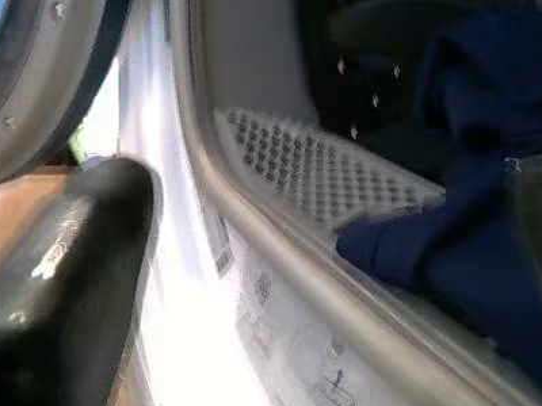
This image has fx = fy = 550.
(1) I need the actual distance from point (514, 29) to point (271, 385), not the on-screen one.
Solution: 170 millimeters.
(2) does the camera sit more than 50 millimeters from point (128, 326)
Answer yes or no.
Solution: Yes.
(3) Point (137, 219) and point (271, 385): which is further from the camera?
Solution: Point (271, 385).
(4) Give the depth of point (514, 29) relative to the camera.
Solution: 193 millimeters.
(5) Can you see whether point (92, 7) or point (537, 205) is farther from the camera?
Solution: Point (92, 7).
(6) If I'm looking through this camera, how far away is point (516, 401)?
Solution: 137 millimeters.
